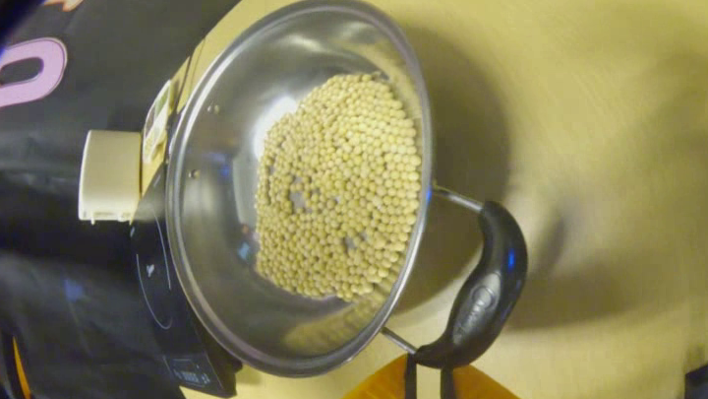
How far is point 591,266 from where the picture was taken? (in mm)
132 mm
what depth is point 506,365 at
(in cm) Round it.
15 cm
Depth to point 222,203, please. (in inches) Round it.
12 in
